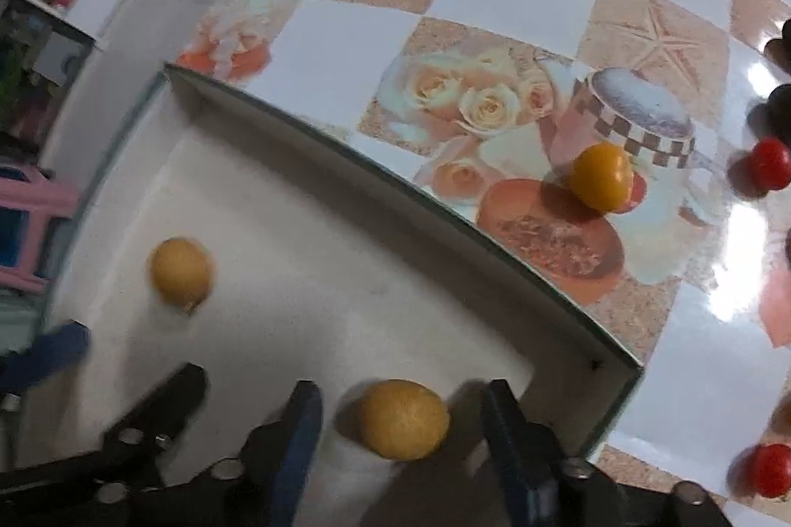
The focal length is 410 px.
From the camera's view, a person staring at the tan round fruit near (180, 266) hears 'look at the yellow fruit near (404, 421)'. Which way do they turn, left or right?
right
If the photo were rotated 180 degrees, would the tan round fruit near (180, 266) be to the right or left of the yellow fruit near (404, 421)?
right
